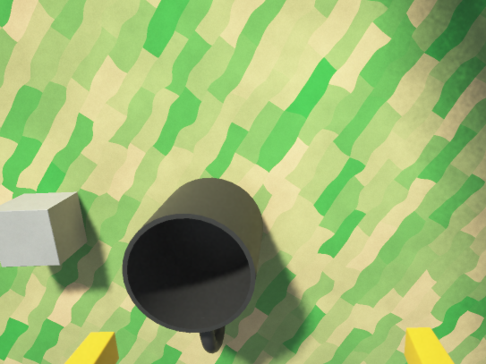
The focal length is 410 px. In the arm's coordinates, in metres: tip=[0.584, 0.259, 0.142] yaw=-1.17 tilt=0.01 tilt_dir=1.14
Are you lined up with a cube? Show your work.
Cube: pixel (40, 229)
Going straight down, the gripper lands at: (276, 184)
Offset right in the image ≈ -0.163 m
Offset up in the image ≈ -0.019 m
Image right, in the arm's axes = (cos(yaw), sin(yaw)) = (cos(-1.17), sin(-1.17)) = (0.390, -0.921)
Image up, in the arm's axes = (-sin(yaw), cos(yaw)) = (0.921, 0.390)
Move = offset right × image right + offset up × image up = -0.163 × (0.390, -0.921) + (-0.019) × (0.921, 0.390) = (-0.081, 0.143) m
New position = tip + move = (0.584, 0.259) + (-0.081, 0.143) = (0.503, 0.402) m
Length of the move = √((-0.081)² + 0.143²) = 0.164 m
Lined up (within 0.02 m)? 0.164 ≥ 0.02, so no
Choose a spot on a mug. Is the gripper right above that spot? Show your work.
Mug: pixel (196, 259)
Going straight down, the gripper lands at: (276, 184)
Offset right in the image ≈ -0.066 m
Offset up in the image ≈ -0.062 m
Image right, in the arm's axes = (cos(yaw), sin(yaw)) = (cos(-1.17), sin(-1.17)) = (0.390, -0.921)
Image up, in the arm's axes = (-sin(yaw), cos(yaw)) = (0.921, 0.390)
Move = offset right × image right + offset up × image up = -0.066 × (0.390, -0.921) + (-0.062) × (0.921, 0.390) = (-0.083, 0.037) m
New position = tip + move = (0.584, 0.259) + (-0.083, 0.037) = (0.501, 0.296) m
Length of the move = √((-0.083)² + 0.037²) = 0.091 m
Lined up (within 0.02 m)? 0.091 ≥ 0.02, so no
